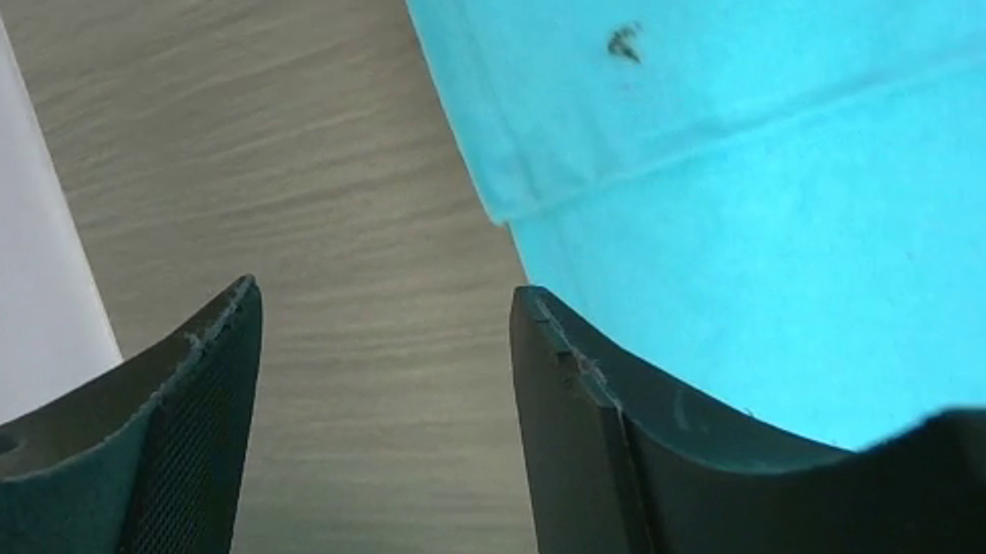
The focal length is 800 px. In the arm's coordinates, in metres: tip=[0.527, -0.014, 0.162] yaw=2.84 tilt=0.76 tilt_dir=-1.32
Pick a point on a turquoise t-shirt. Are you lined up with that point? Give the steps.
Turquoise t-shirt: pixel (771, 11)
Going straight down, the gripper lands at: (580, 159)
Error right in the image ≈ 0.055 m
Error up in the image ≈ 0.051 m
Image right, in the arm's axes = (cos(yaw), sin(yaw)) = (cos(2.84), sin(2.84)) = (-0.955, 0.297)
Image up, in the arm's axes = (-sin(yaw), cos(yaw)) = (-0.297, -0.955)
Move = error right × image right + error up × image up = 0.055 × (-0.955, 0.297) + 0.051 × (-0.297, -0.955) = (-0.068, -0.032) m
Target = tip + move = (0.527, -0.014) + (-0.068, -0.032) = (0.459, -0.046) m
Length of the move = √((-0.068)² + (-0.032)²) = 0.075 m
Lined up (within 0.02 m)? 0.075 ≥ 0.02, so no
